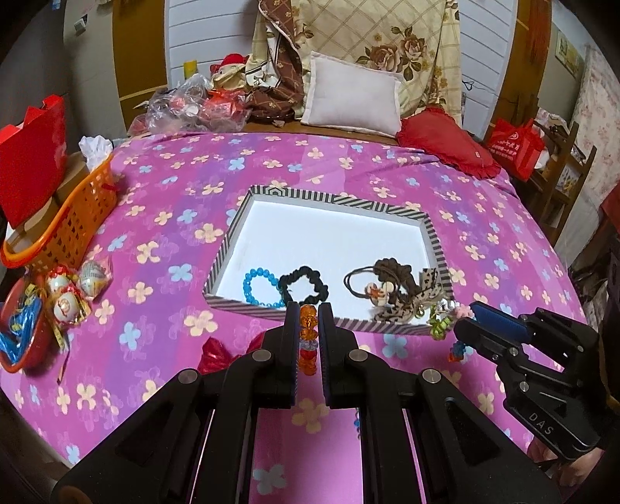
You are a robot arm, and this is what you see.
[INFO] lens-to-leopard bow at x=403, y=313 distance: 271mm
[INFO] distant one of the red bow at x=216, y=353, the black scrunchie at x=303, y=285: the black scrunchie
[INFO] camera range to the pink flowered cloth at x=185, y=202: 422mm
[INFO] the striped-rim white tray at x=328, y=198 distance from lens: 409mm
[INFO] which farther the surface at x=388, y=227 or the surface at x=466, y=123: the surface at x=466, y=123
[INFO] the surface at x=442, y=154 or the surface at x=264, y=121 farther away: the surface at x=264, y=121
